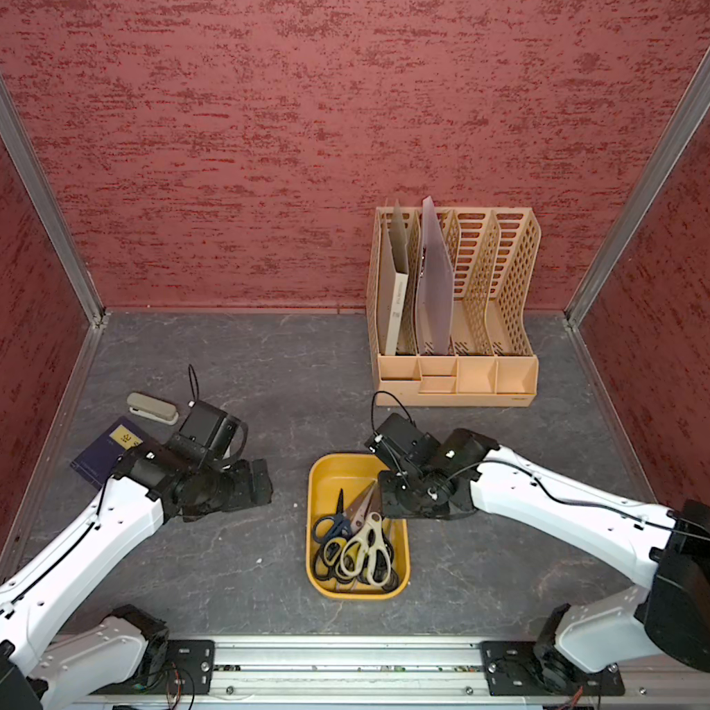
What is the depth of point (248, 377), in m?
1.11
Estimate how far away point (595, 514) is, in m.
0.47
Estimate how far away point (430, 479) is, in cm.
57.8
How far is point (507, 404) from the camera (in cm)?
106.0
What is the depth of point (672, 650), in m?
0.46
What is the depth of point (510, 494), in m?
0.52
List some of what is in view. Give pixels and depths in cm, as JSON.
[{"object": "tan plastic file organizer", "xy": [455, 295], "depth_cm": 123.7}, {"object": "beige paper folder", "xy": [394, 268], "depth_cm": 87.7}, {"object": "translucent purple document folder", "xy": [435, 326], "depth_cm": 119.1}]
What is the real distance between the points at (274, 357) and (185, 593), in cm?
51.8
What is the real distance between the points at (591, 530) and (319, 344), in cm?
77.2
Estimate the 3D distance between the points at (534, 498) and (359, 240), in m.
0.74
